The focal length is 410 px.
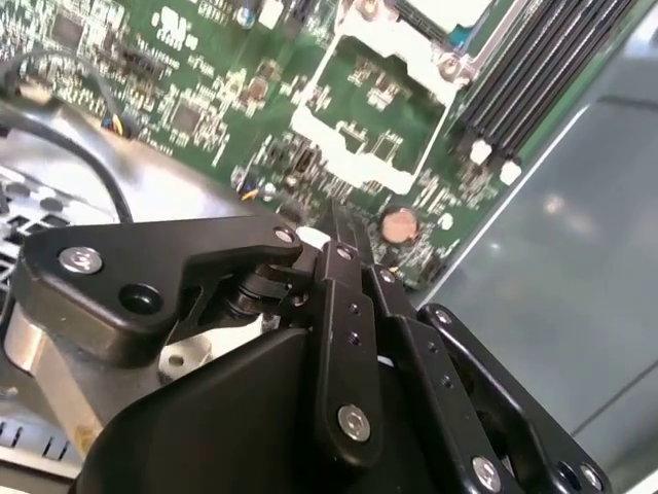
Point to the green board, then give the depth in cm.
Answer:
(186, 114), 19.5 cm

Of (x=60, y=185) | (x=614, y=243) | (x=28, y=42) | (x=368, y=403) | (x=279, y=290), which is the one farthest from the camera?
(x=60, y=185)

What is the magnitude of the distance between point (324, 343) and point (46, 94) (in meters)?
0.20

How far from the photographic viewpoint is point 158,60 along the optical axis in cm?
18.4

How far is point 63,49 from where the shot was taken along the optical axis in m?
0.18

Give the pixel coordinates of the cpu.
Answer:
(432,9)

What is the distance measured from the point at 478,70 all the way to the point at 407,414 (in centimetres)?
17.3

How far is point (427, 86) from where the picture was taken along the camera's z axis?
18.8 cm

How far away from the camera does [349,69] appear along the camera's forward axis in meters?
0.19

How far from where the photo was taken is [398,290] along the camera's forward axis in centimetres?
12.3

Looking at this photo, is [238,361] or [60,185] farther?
[60,185]

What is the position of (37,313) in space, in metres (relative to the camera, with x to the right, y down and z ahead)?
(-0.045, 0.010, 0.062)

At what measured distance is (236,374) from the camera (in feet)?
0.23

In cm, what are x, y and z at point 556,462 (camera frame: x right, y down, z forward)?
(4.8, 4.5, 8.4)

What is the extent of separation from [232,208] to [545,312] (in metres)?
0.17

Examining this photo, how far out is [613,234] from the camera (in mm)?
155

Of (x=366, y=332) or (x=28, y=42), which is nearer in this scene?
(x=366, y=332)

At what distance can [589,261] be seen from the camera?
15.8cm
